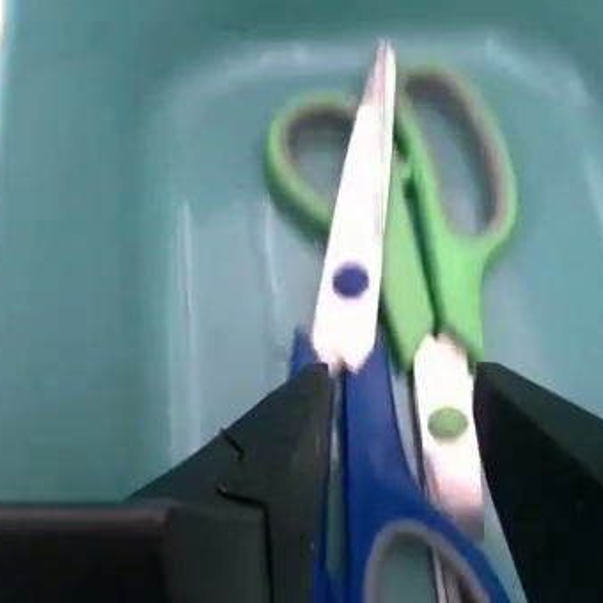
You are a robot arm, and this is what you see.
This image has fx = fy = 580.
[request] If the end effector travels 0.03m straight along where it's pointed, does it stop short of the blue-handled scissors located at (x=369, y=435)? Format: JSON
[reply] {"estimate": false}
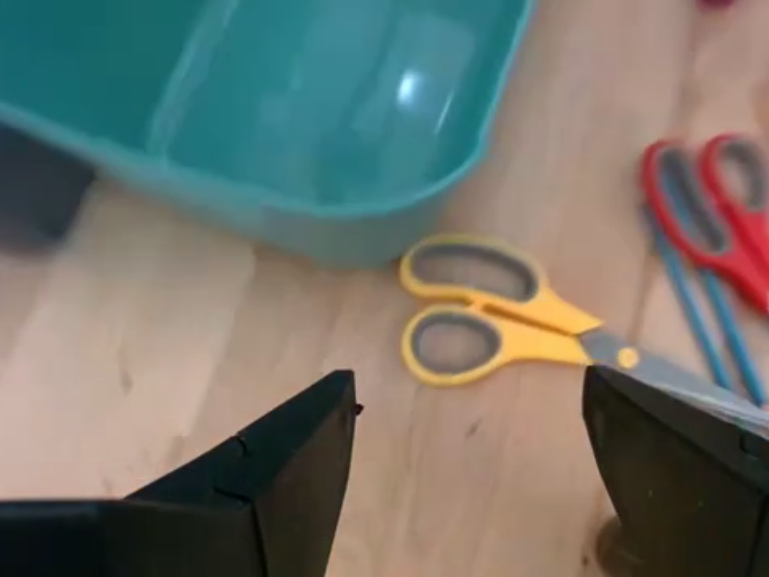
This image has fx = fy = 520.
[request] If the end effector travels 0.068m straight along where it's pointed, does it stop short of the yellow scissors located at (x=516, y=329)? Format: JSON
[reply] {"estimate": true}
